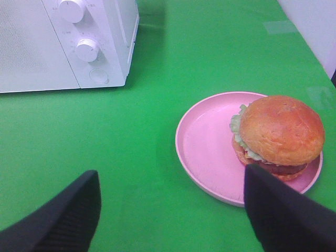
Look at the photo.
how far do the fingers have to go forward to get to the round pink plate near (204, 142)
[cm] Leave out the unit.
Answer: 28.2
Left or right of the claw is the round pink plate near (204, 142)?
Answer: right
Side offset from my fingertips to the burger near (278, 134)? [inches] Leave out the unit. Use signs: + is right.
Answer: 5.4
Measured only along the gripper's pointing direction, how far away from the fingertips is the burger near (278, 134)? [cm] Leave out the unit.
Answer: 18.9
